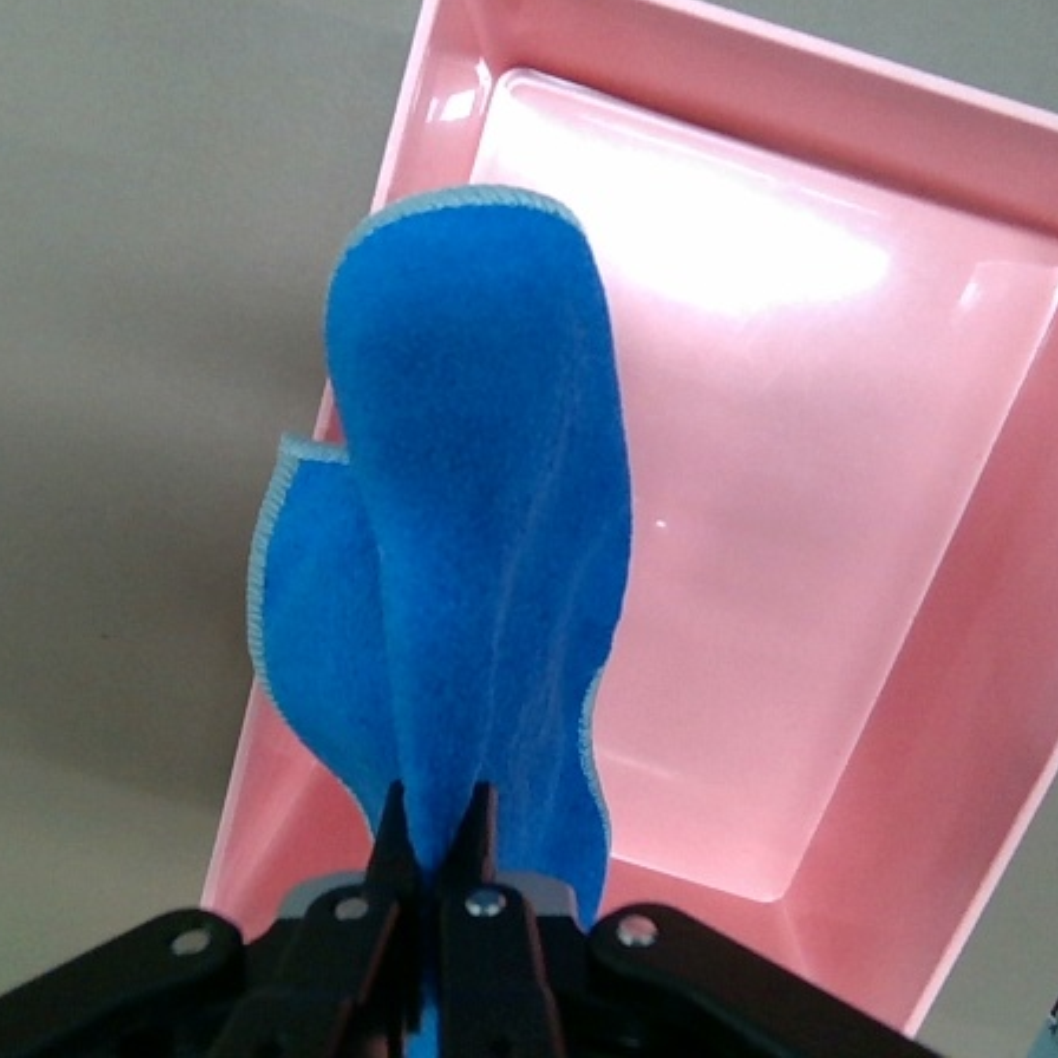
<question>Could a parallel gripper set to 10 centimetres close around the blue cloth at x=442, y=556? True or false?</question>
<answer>true</answer>
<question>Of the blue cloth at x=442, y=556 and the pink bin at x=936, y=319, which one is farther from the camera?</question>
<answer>pink bin</answer>
